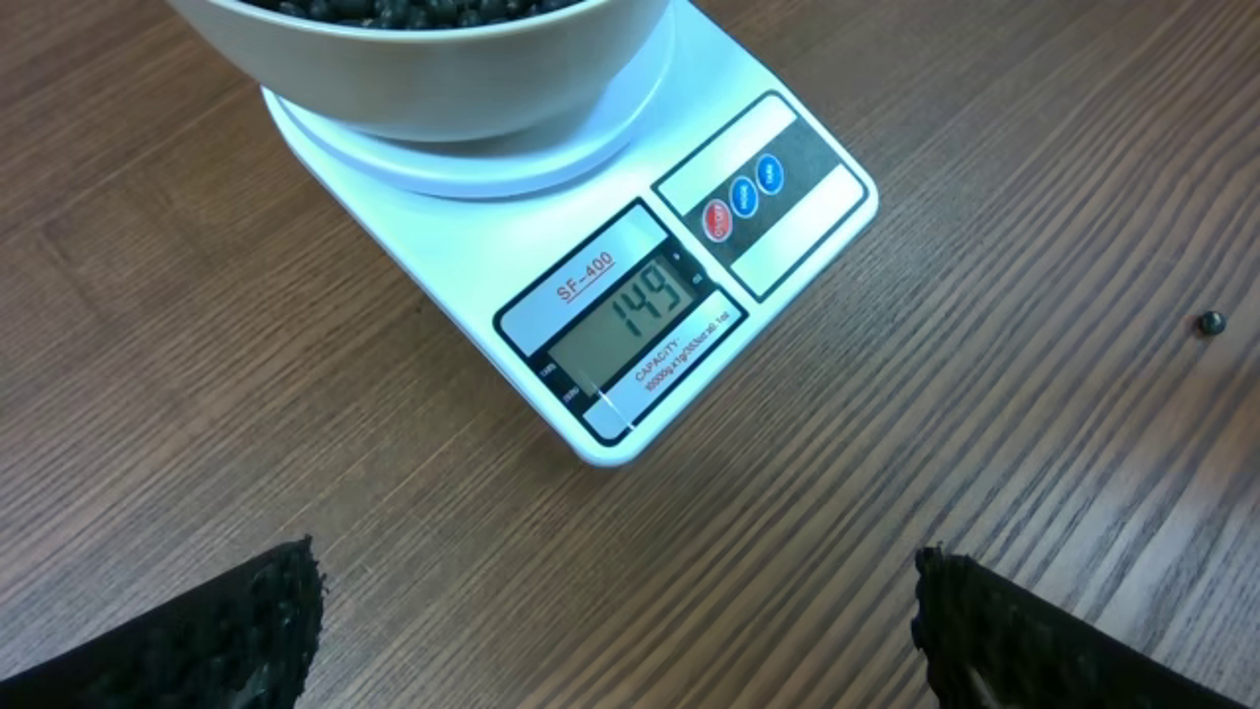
<question>So how far is the scale at pixel 615,235 from the display at pixel 654,296?</question>
<answer>It comes to 2.4 cm.</answer>
<question>How far should the jaws open to grab the display at pixel 654,296?</question>
<answer>Roughly 1.9 cm.</answer>
<question>Please, the length of the display at pixel 654,296?</question>
<answer>My estimate is 4.9 cm.</answer>
<question>So how far away from us is the bowl at pixel 418,85 in this picture?</question>
<answer>It's roughly 14.5 cm from the lens.</answer>
